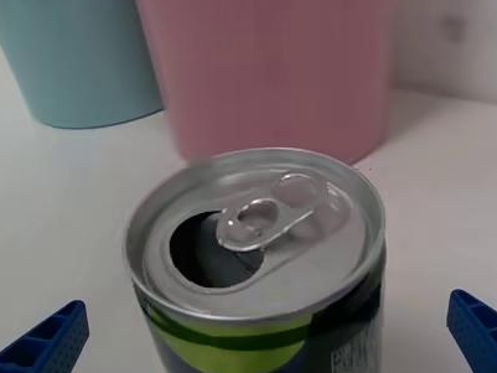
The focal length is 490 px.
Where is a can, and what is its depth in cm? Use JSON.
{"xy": [267, 301], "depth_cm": 8.2}
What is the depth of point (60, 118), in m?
0.372
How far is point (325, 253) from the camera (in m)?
0.091
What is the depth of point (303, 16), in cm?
23.5
